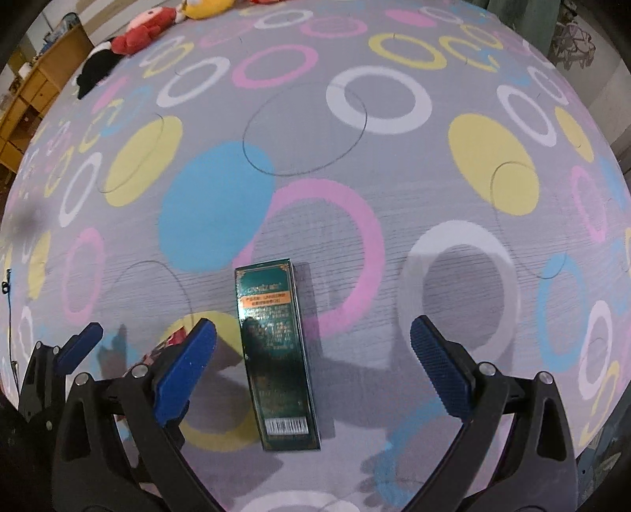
- whats closer to the camera point (x=145, y=193) or the dark green carton at (x=275, y=350)
- The dark green carton at (x=275, y=350).
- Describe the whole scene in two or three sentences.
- A slim dark green box with an orange label and a barcode lies on a grey fabric surface covered in pink, yellow, blue and white circles and rings. Black gripper jaws with blue pads reach in from the bottom of the view. Some red, yellow and black soft-looking items sit at the far edge, with wooden furniture beyond them on the left.
- For this image, is the camera closer to point (x=304, y=153) or not, when compared with point (x=236, y=351)? Return a boolean.
- False
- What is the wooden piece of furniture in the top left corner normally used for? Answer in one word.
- Storage
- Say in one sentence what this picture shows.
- A robot gripper with blue pads is positioned around a narrow dark green box lying on a grey cloth patterned with colourful circles.
